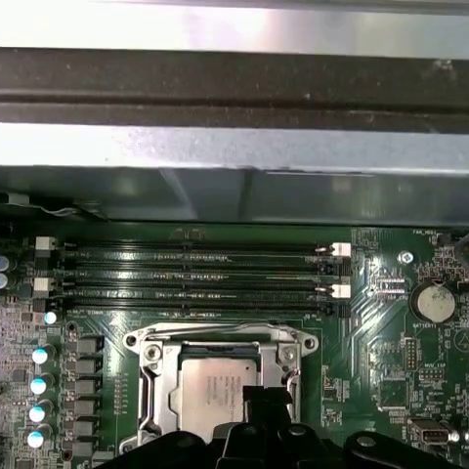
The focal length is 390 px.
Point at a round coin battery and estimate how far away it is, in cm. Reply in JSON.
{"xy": [433, 301], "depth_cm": 20.2}
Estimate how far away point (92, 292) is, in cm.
20.4
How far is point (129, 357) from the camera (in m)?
0.203
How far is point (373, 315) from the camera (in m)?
0.207
